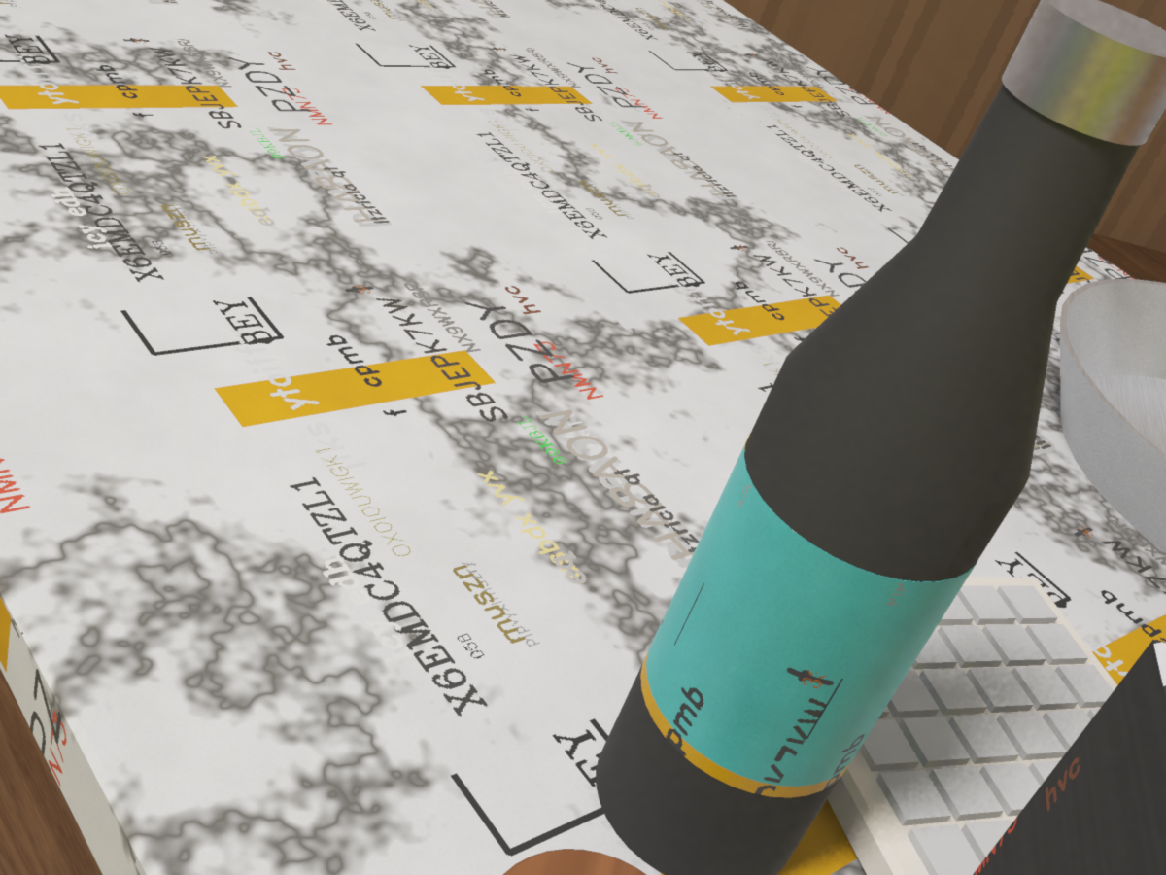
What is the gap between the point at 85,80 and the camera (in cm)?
61.2

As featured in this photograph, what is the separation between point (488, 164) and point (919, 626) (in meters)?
0.425

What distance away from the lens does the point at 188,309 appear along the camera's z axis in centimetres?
49.4

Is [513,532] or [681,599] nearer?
[681,599]

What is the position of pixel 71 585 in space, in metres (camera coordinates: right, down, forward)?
(-0.142, 0.041, 0.372)

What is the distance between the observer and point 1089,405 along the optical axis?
22.70 inches

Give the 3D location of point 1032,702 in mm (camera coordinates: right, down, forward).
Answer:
(146, 86, 436)

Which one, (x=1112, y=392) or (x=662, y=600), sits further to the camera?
(x=1112, y=392)

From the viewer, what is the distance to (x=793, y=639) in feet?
1.000

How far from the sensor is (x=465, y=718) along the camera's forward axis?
0.377m

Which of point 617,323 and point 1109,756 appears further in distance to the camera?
point 617,323

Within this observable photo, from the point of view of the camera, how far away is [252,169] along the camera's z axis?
1.944 feet

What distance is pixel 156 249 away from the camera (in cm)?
51.9

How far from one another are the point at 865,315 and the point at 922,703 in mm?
177

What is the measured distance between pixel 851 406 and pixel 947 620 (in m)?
0.200

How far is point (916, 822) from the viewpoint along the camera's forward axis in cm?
37.7

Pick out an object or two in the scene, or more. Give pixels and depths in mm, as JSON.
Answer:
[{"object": "bottle", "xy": [877, 471], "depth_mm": 278}]
